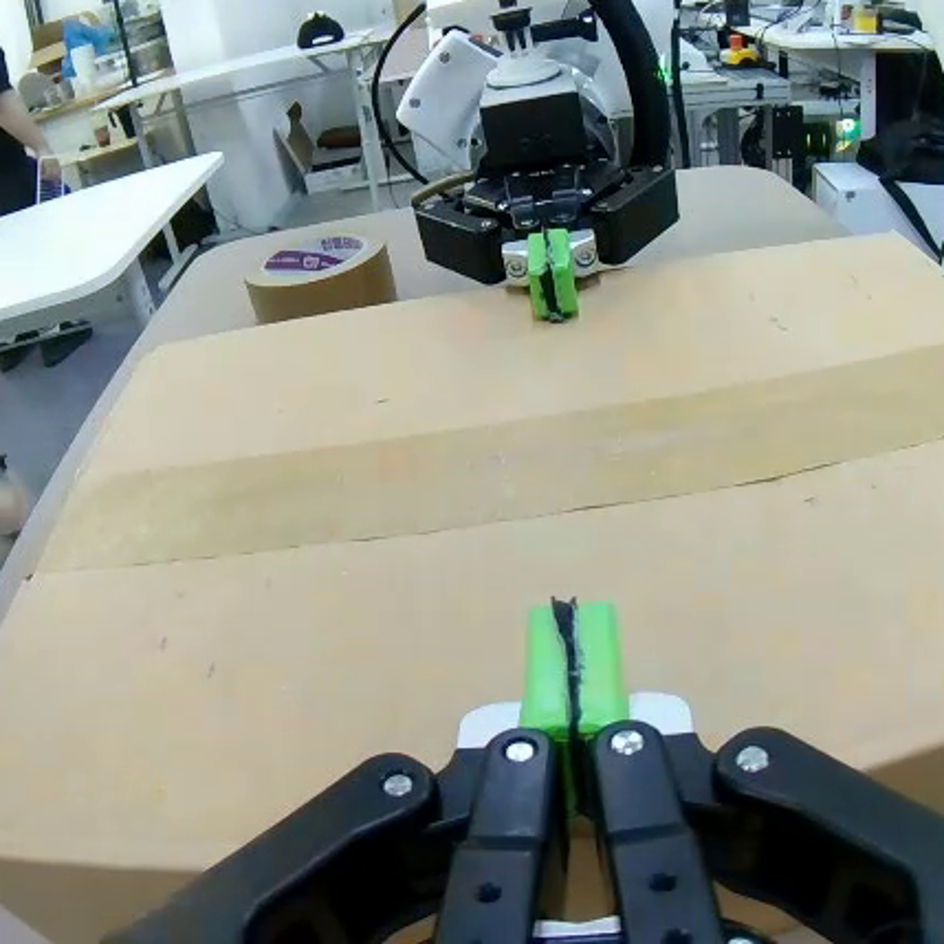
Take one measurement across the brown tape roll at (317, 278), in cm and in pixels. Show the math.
Physical size: about 10.6 cm
Edge pixels: (245, 287), (390, 262)
Size in the image = sqrt((390 - 245)^2 + (287 - 262)^2) = 147 px
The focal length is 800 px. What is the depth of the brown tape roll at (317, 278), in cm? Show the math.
Distance = focal length * physical size / size in the image = 800 * 10.6 / 147 = 57.7 cm
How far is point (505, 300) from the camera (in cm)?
32.8
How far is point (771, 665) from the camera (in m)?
0.155
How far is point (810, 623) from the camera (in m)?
0.166
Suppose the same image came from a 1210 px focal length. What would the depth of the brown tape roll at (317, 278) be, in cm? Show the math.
Distance = focal length * physical size / size in the image = 1210 * 10.6 / 147 = 87.3 cm
